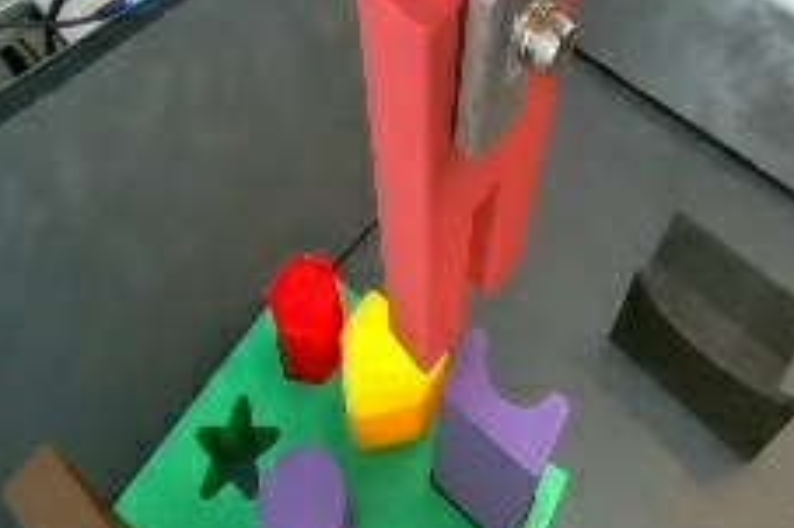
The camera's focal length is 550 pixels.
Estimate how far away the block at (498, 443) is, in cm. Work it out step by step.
Physical span ≈ 6.0 cm
Endpoints: (439, 420), (546, 463)
Apparent span = sqrt((546 - 439)^2 + (463 - 420)^2) = 115 px
Distance from the camera = focal length * physical span / apparent span = 550 * 6.0 / 115 = 28.7 cm
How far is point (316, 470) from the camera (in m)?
0.311
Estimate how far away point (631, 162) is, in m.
0.563
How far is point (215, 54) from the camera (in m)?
0.441
